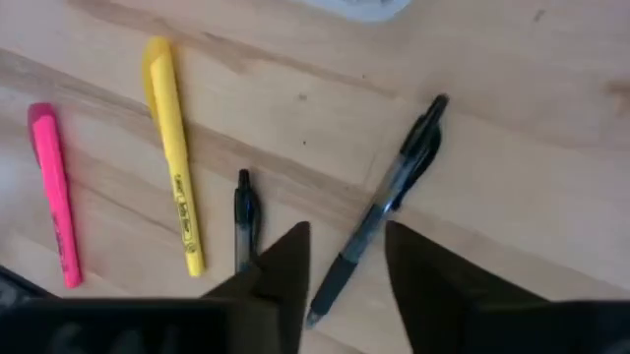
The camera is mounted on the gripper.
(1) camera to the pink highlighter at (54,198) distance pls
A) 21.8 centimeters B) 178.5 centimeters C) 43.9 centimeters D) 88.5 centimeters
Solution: A
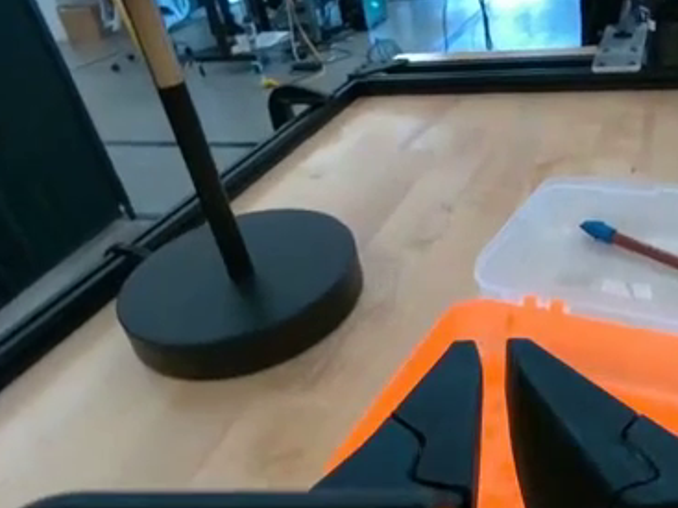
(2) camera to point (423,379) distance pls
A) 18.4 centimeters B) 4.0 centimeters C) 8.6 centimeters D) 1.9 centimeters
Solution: C
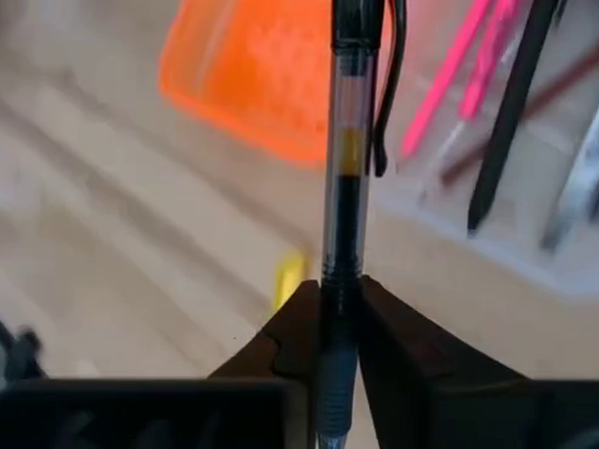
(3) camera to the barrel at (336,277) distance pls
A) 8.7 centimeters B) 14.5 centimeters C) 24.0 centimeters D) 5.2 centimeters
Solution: A
